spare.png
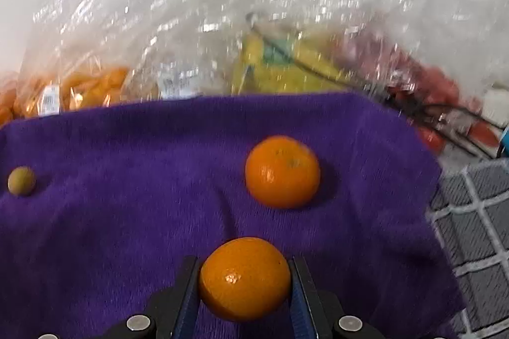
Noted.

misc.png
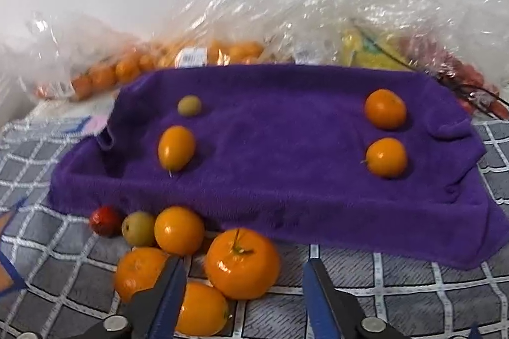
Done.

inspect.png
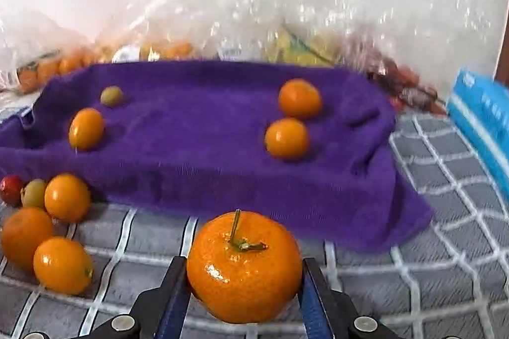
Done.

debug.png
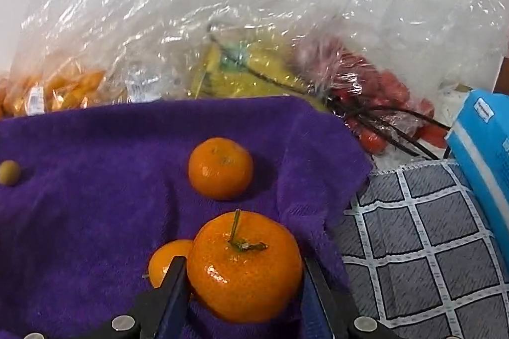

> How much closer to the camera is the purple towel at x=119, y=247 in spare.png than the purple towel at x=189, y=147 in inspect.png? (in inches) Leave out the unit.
3.4
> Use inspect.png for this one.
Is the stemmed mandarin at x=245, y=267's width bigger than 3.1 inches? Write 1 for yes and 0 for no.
0
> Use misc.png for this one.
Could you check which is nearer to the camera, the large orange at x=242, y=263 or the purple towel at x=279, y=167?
large orange
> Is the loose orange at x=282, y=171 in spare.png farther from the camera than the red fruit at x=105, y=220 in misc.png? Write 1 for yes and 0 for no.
0
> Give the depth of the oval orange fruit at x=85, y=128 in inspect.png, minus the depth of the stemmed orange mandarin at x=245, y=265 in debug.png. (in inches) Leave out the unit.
5.5
